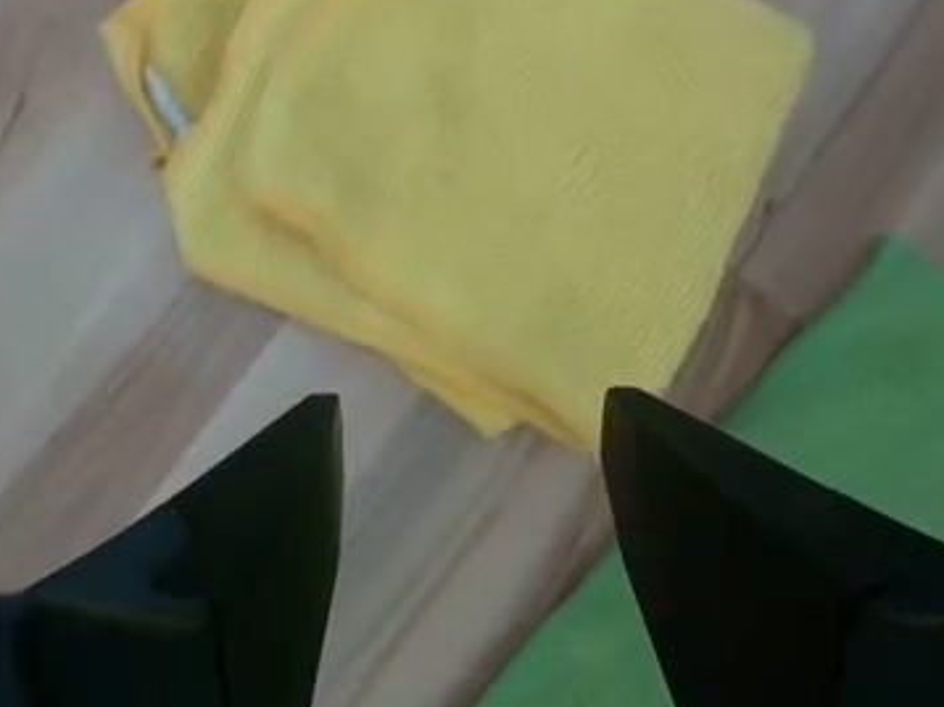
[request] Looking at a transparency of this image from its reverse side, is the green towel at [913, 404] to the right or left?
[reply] left
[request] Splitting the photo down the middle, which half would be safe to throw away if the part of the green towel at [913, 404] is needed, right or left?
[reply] left
